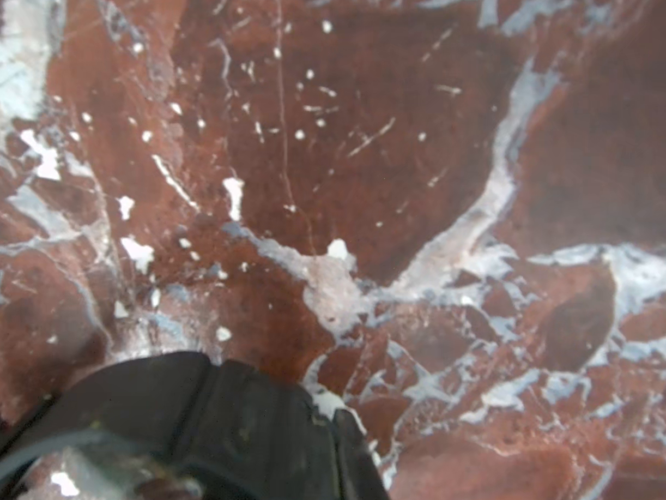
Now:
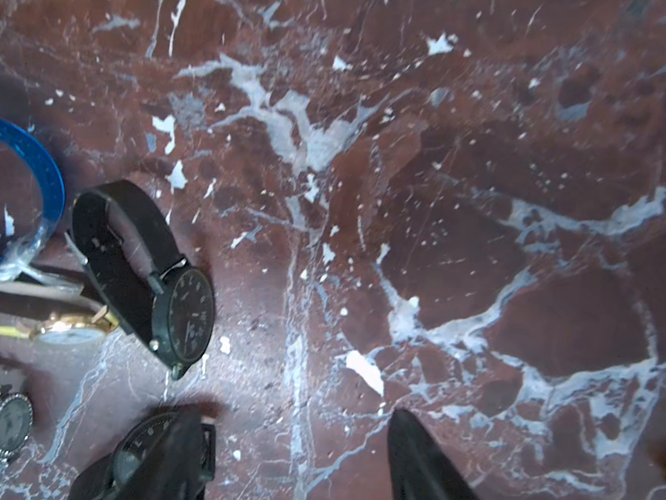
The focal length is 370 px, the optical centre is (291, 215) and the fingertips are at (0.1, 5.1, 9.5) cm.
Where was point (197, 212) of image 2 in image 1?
out of view
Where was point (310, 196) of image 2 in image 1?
[48, 170]
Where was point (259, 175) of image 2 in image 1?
out of view
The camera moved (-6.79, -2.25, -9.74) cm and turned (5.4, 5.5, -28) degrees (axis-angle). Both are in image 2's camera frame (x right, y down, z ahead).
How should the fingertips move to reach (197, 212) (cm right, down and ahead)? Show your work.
In image 1: out of view, so can't triangulate
Estimated depth ~ 18.3 cm
Right of the camera = (x - centre x) * depth / focal length = (197 - 291) * 18.3 / 370 = -4.6 cm
Down from the camera = (y - centre y) * depth / focal length = (212 - 215) * 18.3 / 370 = -0.1 cm
Offset = (right, down, depth) - fingertips = (-4.6, -0.1, 18.3) - (0.1, 5.1, 9.5) = (-4.7, -5.2, 8.8) cm
Between the fingers? no
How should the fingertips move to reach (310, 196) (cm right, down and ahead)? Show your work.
In image 1: (48, 170)
Lens distortion: small
With the camera's turn undone = (48, 170) rotated by (-5.4, -5.5, 28) degrees = (46, 80)
Shift in x = 46 - 310 = -264 px
Pixels from centre = 46 - 291 = -245 px
Depth = (focal length * move right - pixels from centre * move ahead) / shift = (370 * (-6.79) - (-245) * (-9.74)) / (-264) = (-2512.3 - 2386.3) / (-264) = -4898.6 / (-264) = 18.6 cm
Right of the camera = (x - centre x) * depth / focal length = (310 - 291) * 18.6 / 370 = 1.0 cm
Down from the camera = (y - centre y) * depth / focal length = (196 - 215) * 18.6 / 370 = -1.0 cm
Offset = (right, down, depth) - fingertips = (1.0, -1.0, 18.6) - (0.1, 5.1, 9.5) = (0.9, -6.1, 9.1) cm
Between the fingers? no
